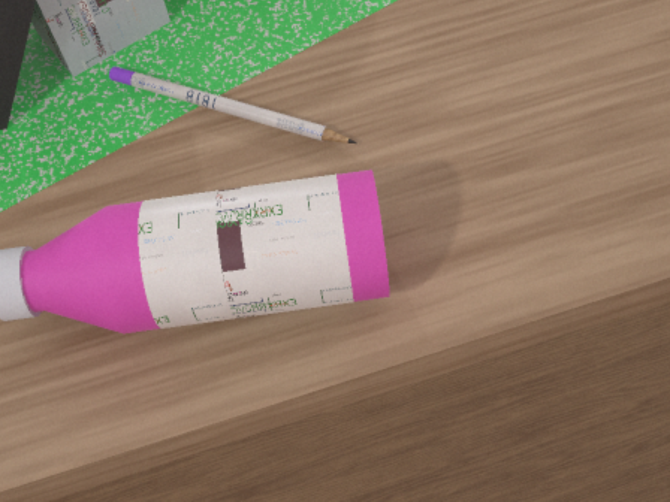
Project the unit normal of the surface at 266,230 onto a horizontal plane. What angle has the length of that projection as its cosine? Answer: 74°
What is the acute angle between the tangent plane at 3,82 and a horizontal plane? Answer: 90°
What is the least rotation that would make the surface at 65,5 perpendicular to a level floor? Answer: 0°
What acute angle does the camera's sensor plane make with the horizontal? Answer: 31°
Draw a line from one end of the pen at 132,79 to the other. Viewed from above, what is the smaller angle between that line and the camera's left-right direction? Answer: 23°
